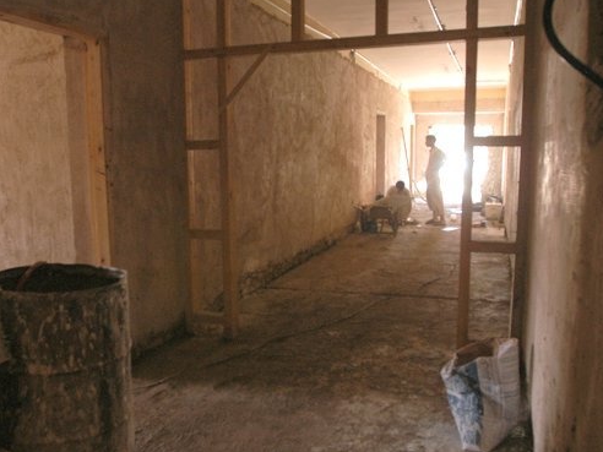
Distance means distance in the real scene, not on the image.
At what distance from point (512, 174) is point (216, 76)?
4.27 meters

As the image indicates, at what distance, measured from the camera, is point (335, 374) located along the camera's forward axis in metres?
3.40

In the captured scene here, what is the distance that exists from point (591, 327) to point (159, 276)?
3085mm

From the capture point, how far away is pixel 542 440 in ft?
6.68

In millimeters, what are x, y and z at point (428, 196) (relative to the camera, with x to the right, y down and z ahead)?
(2429, -563, 10036)

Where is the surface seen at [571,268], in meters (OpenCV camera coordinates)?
(0.80, 0.13, 1.55)

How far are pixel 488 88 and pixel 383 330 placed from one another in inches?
484

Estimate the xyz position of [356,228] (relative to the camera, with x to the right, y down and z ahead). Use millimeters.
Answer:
(958, 43, 9210)

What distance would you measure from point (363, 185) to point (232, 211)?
6.06 metres

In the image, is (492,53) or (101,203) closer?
(101,203)

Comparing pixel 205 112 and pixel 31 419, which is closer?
pixel 31 419

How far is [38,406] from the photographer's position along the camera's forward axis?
203cm

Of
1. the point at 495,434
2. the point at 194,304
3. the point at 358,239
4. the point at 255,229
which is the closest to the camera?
the point at 495,434

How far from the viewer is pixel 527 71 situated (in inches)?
123

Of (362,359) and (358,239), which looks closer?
(362,359)

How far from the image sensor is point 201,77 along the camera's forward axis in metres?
4.18

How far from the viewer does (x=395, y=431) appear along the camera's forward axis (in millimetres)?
2699

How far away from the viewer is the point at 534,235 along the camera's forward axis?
2.68 m

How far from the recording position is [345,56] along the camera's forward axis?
329 inches

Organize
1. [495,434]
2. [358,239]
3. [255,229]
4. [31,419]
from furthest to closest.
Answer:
[358,239], [255,229], [495,434], [31,419]

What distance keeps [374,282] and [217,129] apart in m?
2.46

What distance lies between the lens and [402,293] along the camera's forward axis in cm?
529

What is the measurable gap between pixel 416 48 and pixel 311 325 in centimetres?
611
